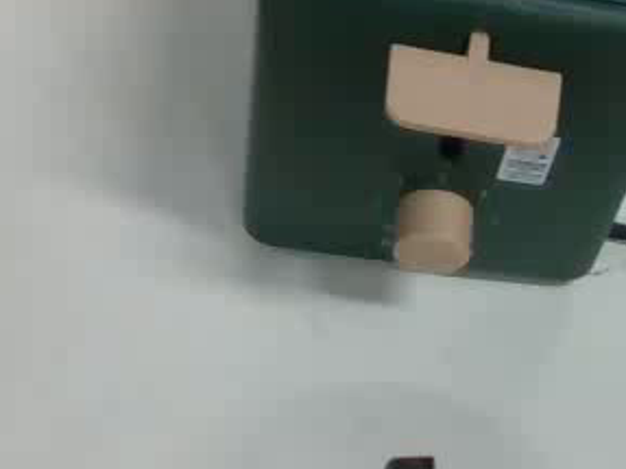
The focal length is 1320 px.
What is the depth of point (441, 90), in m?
0.367
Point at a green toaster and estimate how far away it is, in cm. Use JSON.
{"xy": [476, 22], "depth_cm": 36.8}
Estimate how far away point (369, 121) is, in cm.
41.2
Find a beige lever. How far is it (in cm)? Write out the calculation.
Position in the image: (472, 99)
Edges: (389, 76), (560, 97)
Span in the image = √((560 − 389)² + (97 − 76)²) = 172 px
Actual span ≈ 4.8 cm
Distance = focal length × actual span ÷ span in the image = 1320 × 4.8 ÷ 172 = 36.8 cm
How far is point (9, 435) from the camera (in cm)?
44.4
